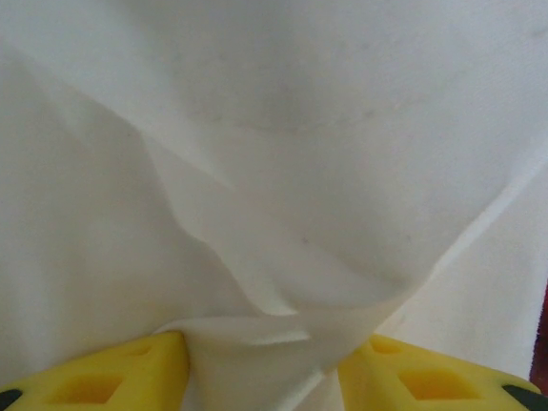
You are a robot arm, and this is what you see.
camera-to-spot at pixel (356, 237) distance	10.0 cm.
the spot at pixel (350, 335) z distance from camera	8.6 cm.
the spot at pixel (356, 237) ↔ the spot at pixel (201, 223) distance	4.1 cm.
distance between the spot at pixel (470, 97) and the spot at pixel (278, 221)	6.3 cm.
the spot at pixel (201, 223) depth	8.8 cm.
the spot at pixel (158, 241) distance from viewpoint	8.7 cm.
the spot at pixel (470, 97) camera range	10.4 cm.
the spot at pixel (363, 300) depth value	9.9 cm.
